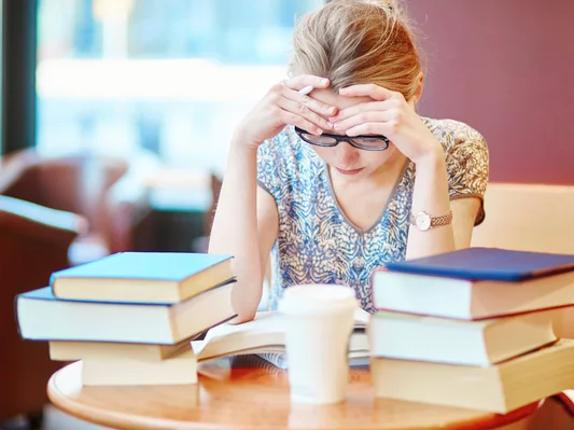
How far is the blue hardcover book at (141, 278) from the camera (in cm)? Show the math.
Edge pixels: (50, 276), (233, 276)
Physical size ≈ 22.3 cm
Size in pixels = 233 − 50 = 183 px
Focal length ≈ 1680 px
Depth = focal length × physical size ÷ size in pixels = 1680 × 22.3 ÷ 183 = 204.7 cm
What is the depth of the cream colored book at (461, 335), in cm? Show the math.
Edge pixels: (368, 337), (556, 337)
Physical size ≈ 22.4 cm
Size in pixels = 556 − 368 = 188 px
Depth = focal length × physical size ÷ size in pixels = 1680 × 22.4 ÷ 188 = 200.2 cm
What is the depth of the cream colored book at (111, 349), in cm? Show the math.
Edge pixels: (49, 350), (190, 348)
Physical size ≈ 17.5 cm
Size in pixels = √((190 − 49)² + (350 − 348)²) = 141 px
Depth = focal length × physical size ÷ size in pixels = 1680 × 17.5 ÷ 141 = 208.5 cm
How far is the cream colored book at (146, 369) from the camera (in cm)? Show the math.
Edge pixels: (81, 375), (197, 366)
Physical size ≈ 14.5 cm
Size in pixels = √((197 − 81)² + (375 − 366)²) = 116 px
Depth = focal length × physical size ÷ size in pixels = 1680 × 14.5 ÷ 116 = 210.0 cm
